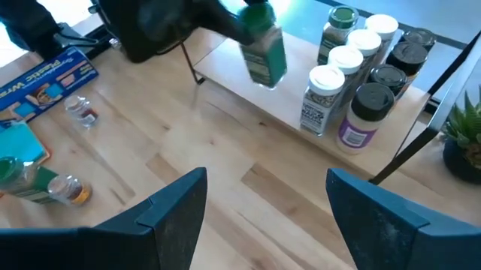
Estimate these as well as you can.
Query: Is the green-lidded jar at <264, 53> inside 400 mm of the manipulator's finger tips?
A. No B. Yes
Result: B
